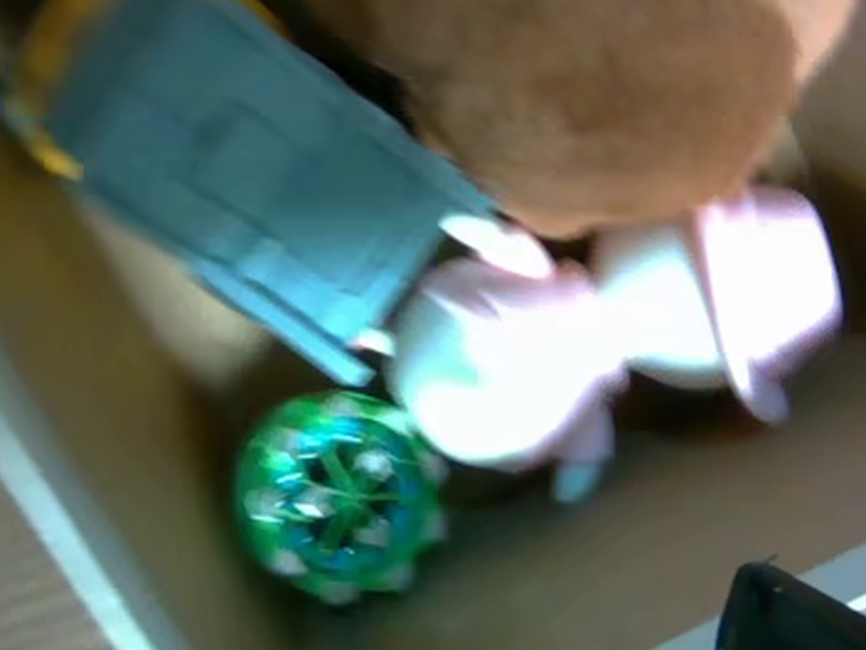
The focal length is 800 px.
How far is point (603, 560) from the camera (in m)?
0.173
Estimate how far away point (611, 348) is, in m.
0.183
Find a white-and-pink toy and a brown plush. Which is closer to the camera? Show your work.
White-and-pink toy: pixel (699, 308), depth ≈ 17.0 cm
Brown plush: pixel (601, 18), depth ≈ 12.8 cm
Comparison: 12.8 < 17.0
Answer: brown plush
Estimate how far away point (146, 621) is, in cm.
13.2
